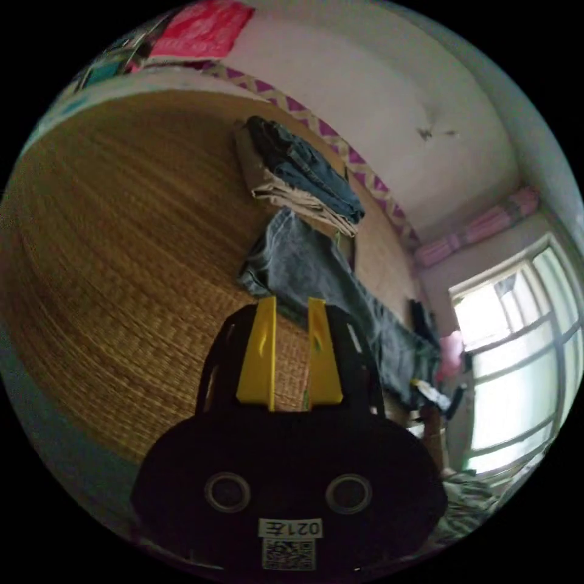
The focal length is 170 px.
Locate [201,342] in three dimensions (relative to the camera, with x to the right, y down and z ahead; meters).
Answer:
(-0.097, 0.047, 0.157)

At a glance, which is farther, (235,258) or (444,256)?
(444,256)

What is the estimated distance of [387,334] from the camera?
47.9 cm

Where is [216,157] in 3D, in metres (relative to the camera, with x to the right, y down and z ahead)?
(-0.162, -0.283, 0.261)

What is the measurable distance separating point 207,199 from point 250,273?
5.61 inches

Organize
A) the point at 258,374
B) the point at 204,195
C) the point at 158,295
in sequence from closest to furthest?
the point at 258,374, the point at 158,295, the point at 204,195

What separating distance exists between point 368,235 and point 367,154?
1.320 meters

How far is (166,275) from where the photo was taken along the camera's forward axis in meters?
0.155

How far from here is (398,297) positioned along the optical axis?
0.712 metres

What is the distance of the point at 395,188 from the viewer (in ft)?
4.818

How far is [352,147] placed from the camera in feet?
4.123

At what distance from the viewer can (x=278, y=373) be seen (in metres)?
0.204

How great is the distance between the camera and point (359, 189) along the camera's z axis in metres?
1.178

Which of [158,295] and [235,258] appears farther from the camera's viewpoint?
[235,258]

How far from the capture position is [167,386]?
0.119 meters

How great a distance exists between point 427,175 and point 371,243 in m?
1.544

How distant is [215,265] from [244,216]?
0.111 meters

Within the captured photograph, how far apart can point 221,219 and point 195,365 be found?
198 mm

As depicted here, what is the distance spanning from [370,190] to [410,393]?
1.890 meters

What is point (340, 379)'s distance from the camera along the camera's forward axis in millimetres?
67

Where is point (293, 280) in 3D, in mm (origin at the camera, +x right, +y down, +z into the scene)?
(-3, -25, 270)

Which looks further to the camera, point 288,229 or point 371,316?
point 371,316

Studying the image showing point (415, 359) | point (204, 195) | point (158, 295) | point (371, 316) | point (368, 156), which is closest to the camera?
point (158, 295)
